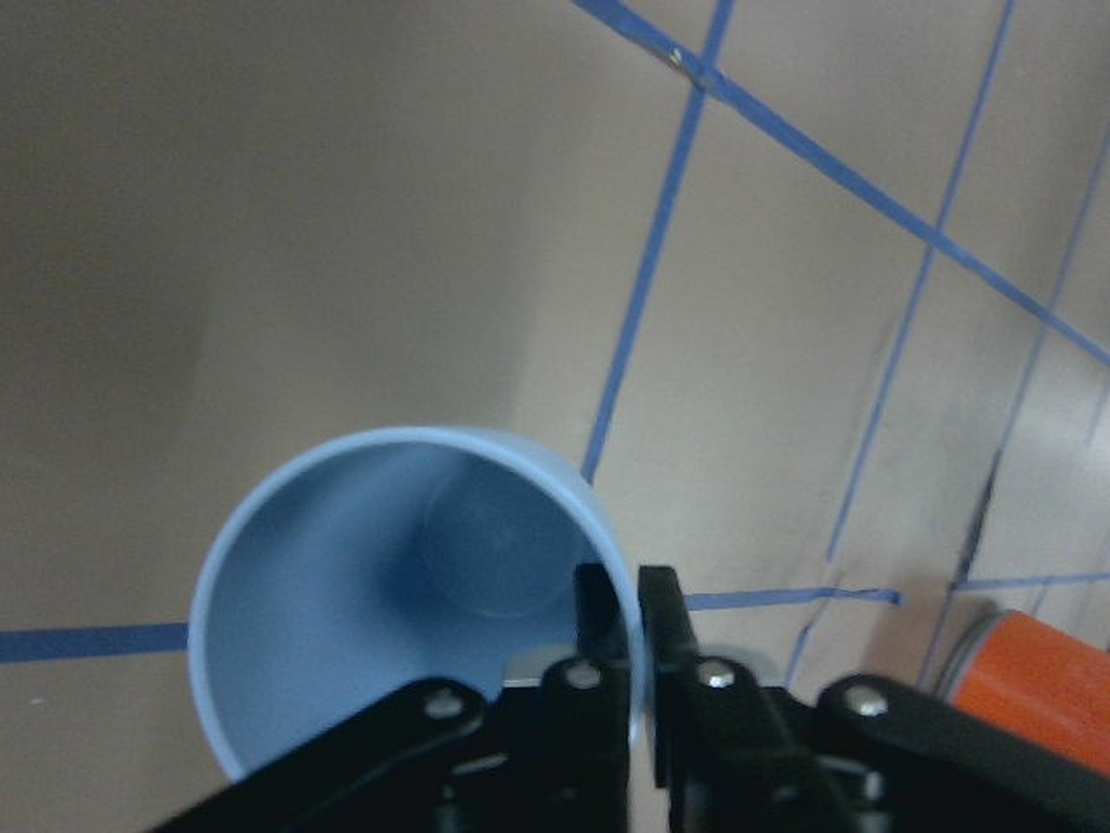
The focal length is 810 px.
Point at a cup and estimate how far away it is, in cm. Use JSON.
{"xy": [399, 556], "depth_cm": 22.0}
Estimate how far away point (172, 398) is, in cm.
23.5
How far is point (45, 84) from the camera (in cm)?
19.3
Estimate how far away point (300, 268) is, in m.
0.248
